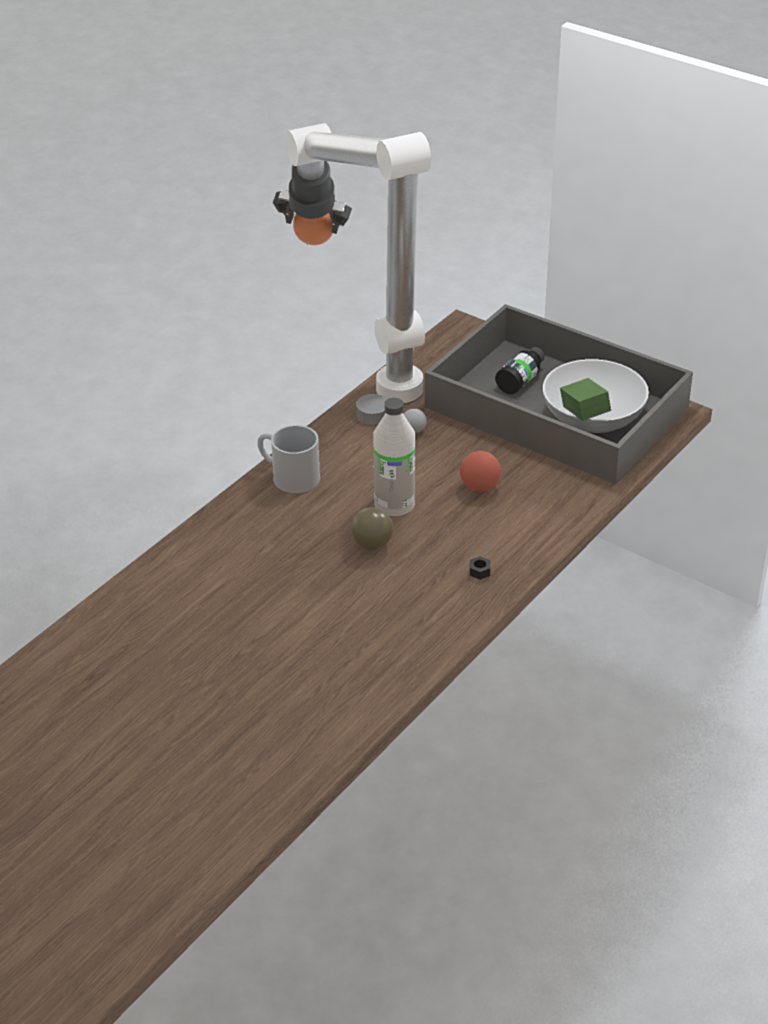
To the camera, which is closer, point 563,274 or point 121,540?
point 563,274

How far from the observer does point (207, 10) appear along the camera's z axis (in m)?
6.086

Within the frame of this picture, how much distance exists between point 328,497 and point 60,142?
2.867 m

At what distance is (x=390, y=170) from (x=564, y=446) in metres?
0.540

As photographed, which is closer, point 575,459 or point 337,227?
point 575,459

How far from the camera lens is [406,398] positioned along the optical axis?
305.1 centimetres

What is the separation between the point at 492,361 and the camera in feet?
10.340

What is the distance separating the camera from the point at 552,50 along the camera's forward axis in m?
5.813

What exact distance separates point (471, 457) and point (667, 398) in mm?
364

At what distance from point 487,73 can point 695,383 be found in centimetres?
250.6

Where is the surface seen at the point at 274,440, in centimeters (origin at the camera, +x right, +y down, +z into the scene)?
(-18.0, -11.7, 286.2)

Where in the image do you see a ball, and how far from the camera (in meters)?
(372, 528), 2.714 meters

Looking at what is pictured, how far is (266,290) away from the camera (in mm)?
4689

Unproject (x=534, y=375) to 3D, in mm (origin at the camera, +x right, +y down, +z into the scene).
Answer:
(266, -242, 3089)

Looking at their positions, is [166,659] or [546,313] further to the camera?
[546,313]

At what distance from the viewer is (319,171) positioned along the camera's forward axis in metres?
3.128

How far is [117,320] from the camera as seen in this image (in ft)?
15.039

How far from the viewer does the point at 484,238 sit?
4.886 metres
